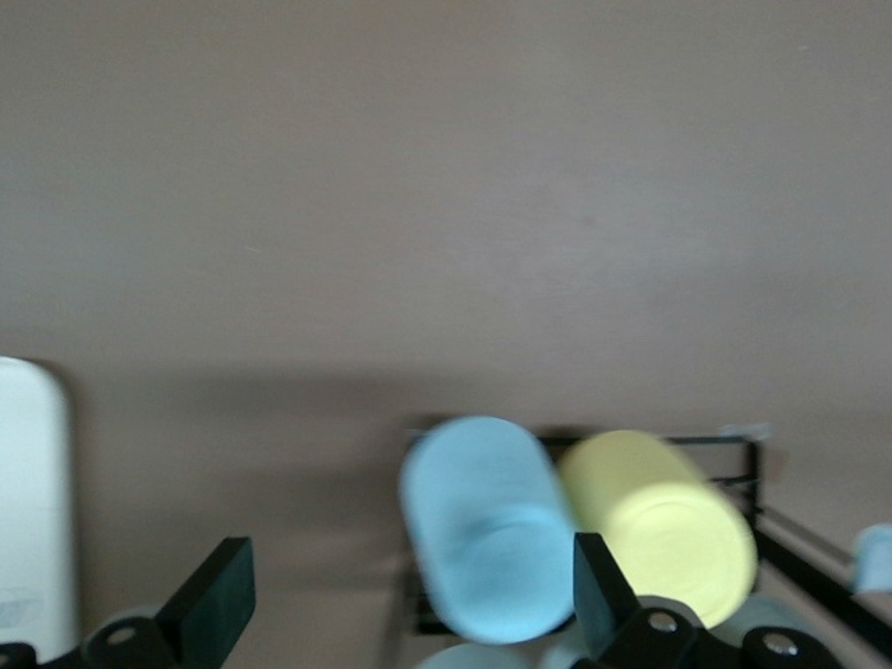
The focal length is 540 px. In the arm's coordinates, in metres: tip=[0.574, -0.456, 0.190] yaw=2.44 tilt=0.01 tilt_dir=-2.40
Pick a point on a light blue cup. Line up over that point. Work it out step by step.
Light blue cup: at (491, 526)
Where the gripper would land: (430, 445)
Error right in the picture: about 0.026 m
Error up in the picture: about -0.014 m
Picture right, in the arm's axes = (cos(yaw), sin(yaw)) = (cos(2.44), sin(2.44)) = (-0.764, 0.645)
Picture up, in the arm's axes = (-sin(yaw), cos(yaw)) = (-0.645, -0.764)
Move = error right * picture right + error up * picture up = 0.026 * (-0.764, 0.645) + (-0.014) * (-0.645, -0.764) = (-0.011, 0.027) m
Target = tip + move = (0.574, -0.456) + (-0.011, 0.027) = (0.563, -0.429) m
Distance to move = sqrt((-0.011)^2 + 0.027^2) = 0.029 m
Lined up before moving (within 0.02 m)? 0.029 >= 0.02, so no
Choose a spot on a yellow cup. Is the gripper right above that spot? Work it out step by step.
Yellow cup: at (679, 540)
Where the gripper would land: (430, 445)
Error right in the picture: about 0.096 m
Error up in the picture: about -0.017 m
Picture right, in the arm's axes = (cos(yaw), sin(yaw)) = (cos(2.44), sin(2.44)) = (-0.764, 0.645)
Picture up, in the arm's axes = (-sin(yaw), cos(yaw)) = (-0.645, -0.764)
Move = error right * picture right + error up * picture up = 0.096 * (-0.764, 0.645) + (-0.017) * (-0.645, -0.764) = (-0.062, 0.075) m
Target = tip + move = (0.574, -0.456) + (-0.062, 0.075) = (0.512, -0.381) m
Distance to move = sqrt((-0.062)^2 + 0.075^2) = 0.097 m
Lined up (within 0.02 m)? 0.097 >= 0.02, so no
